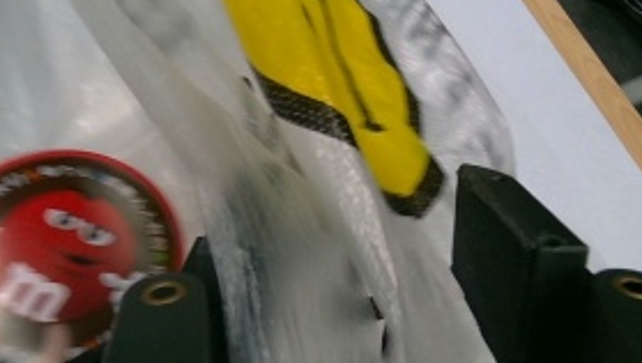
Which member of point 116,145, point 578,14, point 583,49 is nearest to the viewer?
point 116,145

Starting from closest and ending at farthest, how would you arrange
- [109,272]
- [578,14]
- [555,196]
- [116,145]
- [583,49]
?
[109,272] → [116,145] → [555,196] → [583,49] → [578,14]

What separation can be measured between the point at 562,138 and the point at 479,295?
26.4cm

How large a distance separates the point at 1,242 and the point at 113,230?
0.026 metres

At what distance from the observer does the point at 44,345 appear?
0.403ft

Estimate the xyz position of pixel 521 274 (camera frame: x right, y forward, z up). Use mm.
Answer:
(29, 73, -14)

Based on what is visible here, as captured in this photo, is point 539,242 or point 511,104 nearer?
point 539,242

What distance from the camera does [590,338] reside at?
0.068m

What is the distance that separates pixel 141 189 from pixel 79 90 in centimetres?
10.7

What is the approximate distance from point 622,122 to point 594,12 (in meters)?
1.407

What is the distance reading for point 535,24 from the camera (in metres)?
0.351

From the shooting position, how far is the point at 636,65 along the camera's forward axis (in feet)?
4.880

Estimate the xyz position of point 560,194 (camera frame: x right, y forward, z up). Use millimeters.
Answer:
(144, 298, -8)

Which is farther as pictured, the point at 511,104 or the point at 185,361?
the point at 511,104

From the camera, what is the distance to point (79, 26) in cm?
23.6

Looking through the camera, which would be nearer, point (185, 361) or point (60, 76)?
point (185, 361)

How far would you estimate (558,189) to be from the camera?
29.9 centimetres

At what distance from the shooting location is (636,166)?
33.0cm

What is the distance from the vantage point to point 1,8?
227mm

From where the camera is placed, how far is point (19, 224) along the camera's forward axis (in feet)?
0.426

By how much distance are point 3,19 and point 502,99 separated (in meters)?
0.273

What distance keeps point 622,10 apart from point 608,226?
5.257ft

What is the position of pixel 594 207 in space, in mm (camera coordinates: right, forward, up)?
(168, 303, -16)
